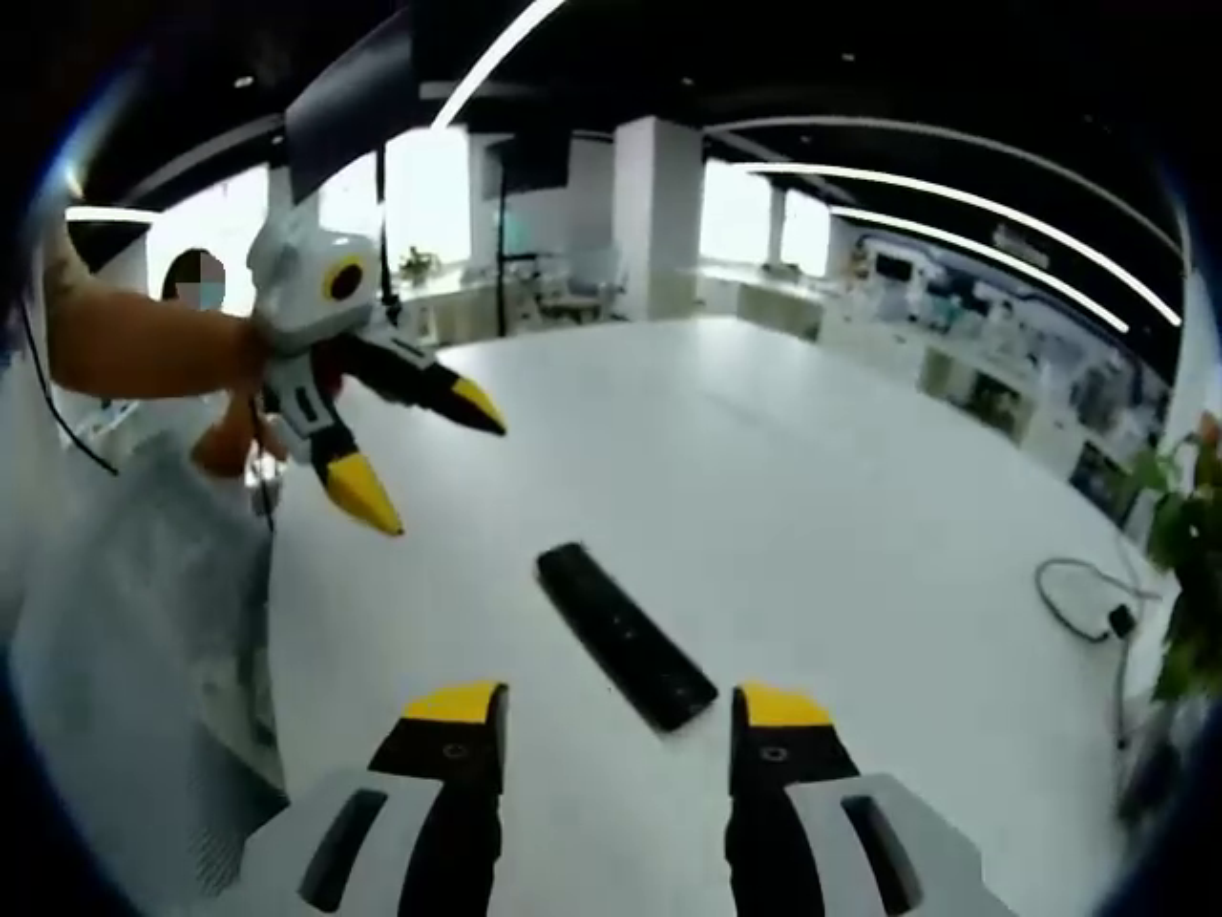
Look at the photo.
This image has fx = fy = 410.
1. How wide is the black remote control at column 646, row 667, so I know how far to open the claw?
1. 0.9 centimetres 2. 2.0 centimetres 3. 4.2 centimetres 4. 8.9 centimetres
3
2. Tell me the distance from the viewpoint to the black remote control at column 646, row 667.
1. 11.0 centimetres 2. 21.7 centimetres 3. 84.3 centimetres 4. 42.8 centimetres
2
